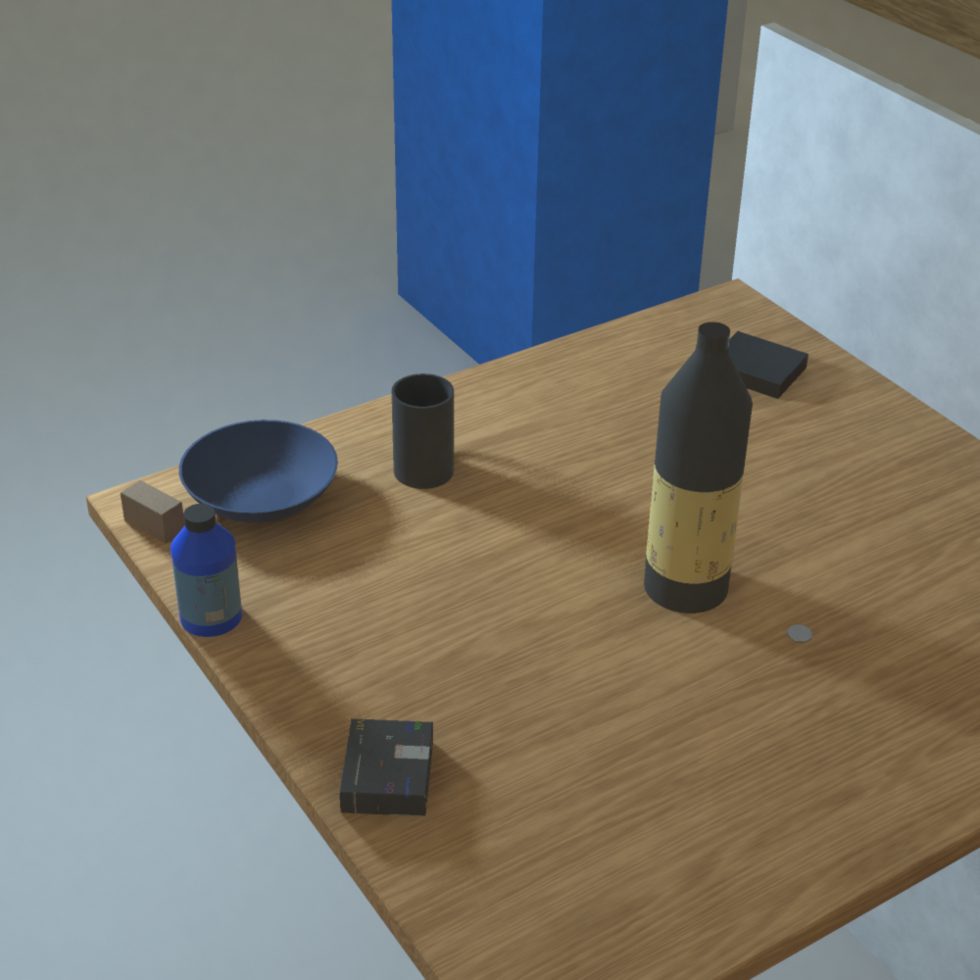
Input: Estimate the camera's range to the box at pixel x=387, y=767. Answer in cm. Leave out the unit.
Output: 149
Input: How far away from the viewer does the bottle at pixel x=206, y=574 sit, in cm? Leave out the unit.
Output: 161
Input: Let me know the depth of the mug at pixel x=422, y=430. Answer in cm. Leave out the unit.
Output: 181
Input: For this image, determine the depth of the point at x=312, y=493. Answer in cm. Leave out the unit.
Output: 183
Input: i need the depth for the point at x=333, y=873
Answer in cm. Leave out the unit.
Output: 261
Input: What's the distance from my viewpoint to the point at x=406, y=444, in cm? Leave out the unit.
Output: 183
